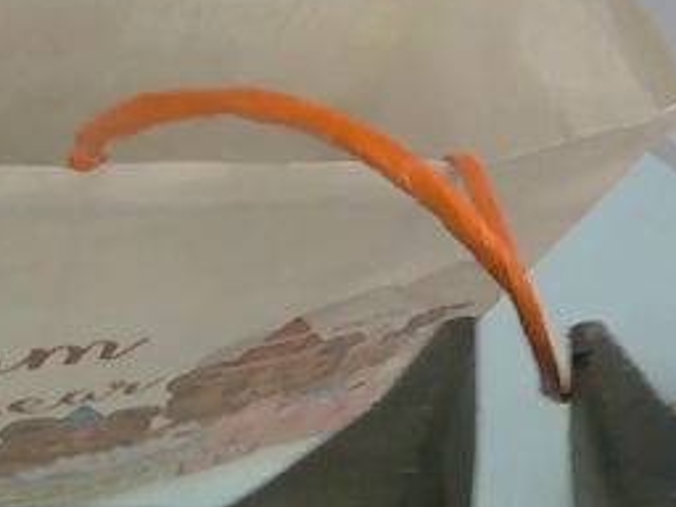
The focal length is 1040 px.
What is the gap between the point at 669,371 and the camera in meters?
0.540

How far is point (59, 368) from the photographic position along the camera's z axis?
0.853 feet

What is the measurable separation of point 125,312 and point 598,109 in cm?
13.3

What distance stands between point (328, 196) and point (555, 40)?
0.113 m

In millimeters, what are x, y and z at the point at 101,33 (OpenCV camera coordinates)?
(-71, -68, 335)

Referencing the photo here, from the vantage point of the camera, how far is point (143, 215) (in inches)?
7.87

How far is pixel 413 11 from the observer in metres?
0.354

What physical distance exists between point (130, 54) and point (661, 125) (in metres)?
0.178

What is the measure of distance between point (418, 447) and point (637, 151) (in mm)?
176

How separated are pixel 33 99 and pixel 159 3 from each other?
0.190 feet

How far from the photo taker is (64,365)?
259 millimetres

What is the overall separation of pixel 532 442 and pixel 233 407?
0.205 metres

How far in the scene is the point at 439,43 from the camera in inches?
13.50

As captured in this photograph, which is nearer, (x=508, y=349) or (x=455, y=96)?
(x=455, y=96)

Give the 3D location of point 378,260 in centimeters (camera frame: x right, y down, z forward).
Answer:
(1.0, 0.2, 25.0)

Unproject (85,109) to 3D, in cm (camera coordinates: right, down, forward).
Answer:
(-8.3, -4.8, 36.5)

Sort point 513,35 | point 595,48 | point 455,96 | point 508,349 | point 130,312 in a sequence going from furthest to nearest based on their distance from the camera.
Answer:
point 508,349 > point 455,96 > point 513,35 > point 595,48 > point 130,312

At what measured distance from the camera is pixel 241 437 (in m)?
0.389

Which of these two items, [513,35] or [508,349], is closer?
[513,35]

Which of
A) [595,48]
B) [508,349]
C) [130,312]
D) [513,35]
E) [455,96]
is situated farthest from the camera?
[508,349]

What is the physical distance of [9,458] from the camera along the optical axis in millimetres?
316

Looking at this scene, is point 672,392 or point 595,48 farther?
point 672,392

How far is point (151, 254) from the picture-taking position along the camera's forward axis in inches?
8.49
